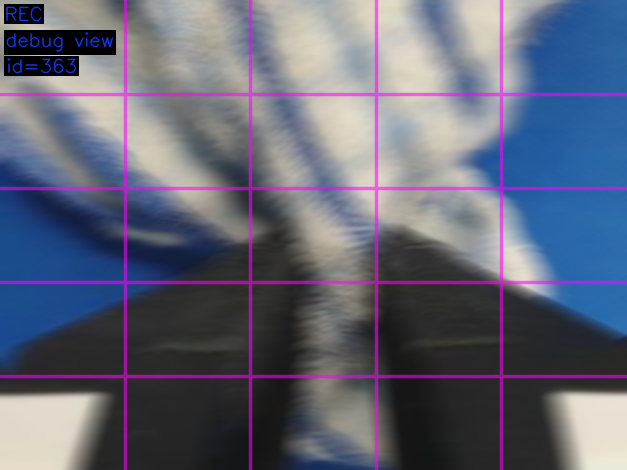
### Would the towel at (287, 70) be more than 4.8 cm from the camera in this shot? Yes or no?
yes

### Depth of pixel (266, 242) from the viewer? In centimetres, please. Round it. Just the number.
13

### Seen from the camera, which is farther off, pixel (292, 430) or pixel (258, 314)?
pixel (292, 430)

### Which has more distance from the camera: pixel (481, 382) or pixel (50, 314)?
pixel (50, 314)

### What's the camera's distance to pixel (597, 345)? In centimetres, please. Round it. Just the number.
9

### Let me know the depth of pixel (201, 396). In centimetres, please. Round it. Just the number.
8

